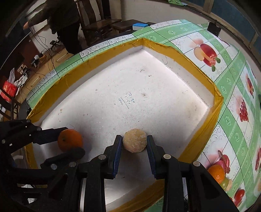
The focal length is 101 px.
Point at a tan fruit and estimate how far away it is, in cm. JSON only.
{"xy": [134, 142], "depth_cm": 11.2}
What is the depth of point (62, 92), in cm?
13.3
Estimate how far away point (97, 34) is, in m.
0.92
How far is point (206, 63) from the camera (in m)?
0.17
